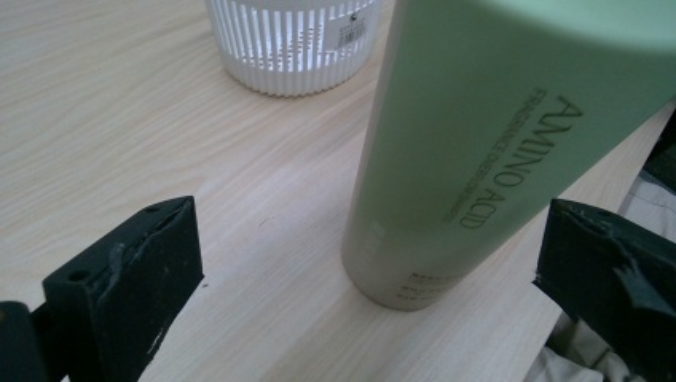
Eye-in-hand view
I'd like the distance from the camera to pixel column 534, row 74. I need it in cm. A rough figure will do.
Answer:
7 centimeters
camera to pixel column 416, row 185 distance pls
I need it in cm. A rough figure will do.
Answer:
12 centimeters
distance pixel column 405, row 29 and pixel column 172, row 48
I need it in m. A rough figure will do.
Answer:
0.32 meters
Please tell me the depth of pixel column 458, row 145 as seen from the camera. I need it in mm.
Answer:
96 millimeters
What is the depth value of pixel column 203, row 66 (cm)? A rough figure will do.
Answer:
32 centimeters
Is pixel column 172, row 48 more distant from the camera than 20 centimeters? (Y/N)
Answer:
Y
